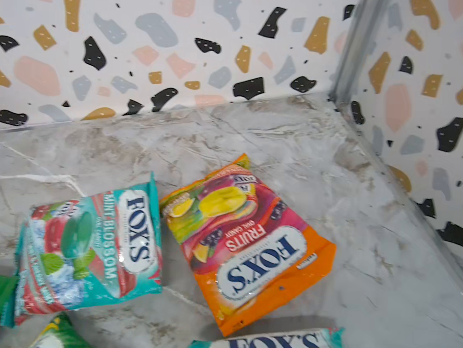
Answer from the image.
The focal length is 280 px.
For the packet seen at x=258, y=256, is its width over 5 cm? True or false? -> true
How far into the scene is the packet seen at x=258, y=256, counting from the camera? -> ~269 mm
